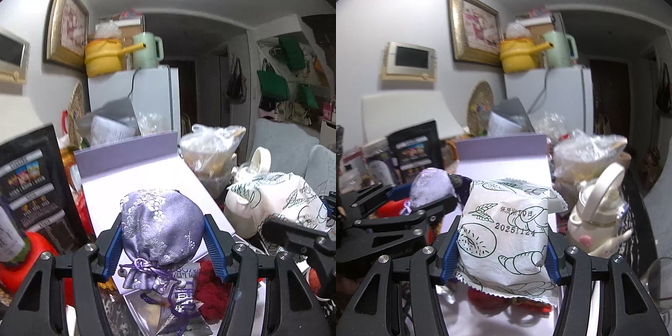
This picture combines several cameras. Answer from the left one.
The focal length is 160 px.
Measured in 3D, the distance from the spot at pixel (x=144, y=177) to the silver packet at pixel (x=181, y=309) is 24 cm.
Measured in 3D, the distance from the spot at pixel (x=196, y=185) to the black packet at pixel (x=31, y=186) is 30 cm.
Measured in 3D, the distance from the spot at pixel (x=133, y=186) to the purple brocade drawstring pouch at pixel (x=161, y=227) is 20 cm.
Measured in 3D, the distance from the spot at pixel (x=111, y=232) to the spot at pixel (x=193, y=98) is 383 cm.
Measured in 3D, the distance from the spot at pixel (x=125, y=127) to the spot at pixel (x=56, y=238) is 31 cm.
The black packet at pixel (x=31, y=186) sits 17 cm from the camera.
